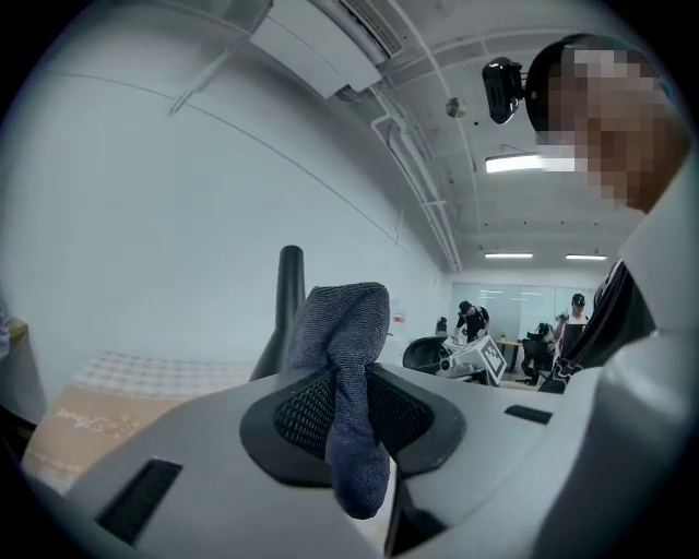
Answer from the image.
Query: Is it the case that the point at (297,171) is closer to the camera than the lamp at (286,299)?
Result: No.
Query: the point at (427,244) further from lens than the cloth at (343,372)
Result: Yes.
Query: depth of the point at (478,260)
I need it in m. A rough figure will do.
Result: 4.25
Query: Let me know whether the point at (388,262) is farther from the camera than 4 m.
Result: No.
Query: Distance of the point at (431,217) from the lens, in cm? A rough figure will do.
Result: 240
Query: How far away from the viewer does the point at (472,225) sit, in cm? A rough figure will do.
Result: 359
